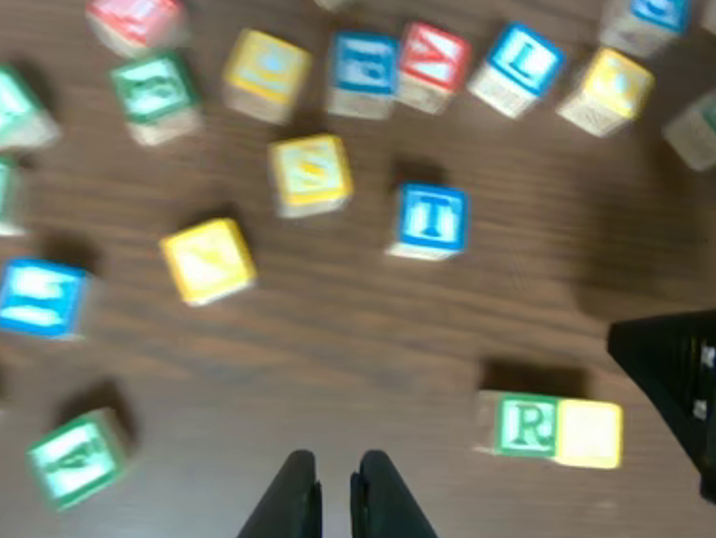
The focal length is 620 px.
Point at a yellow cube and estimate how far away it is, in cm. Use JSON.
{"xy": [207, 256], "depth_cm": 27.8}
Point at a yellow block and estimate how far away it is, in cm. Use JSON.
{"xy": [266, 67], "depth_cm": 29.4}
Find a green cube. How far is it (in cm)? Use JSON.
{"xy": [76, 457], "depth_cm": 25.8}
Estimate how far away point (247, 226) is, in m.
0.31
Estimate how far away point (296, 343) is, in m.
0.31
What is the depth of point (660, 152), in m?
0.35
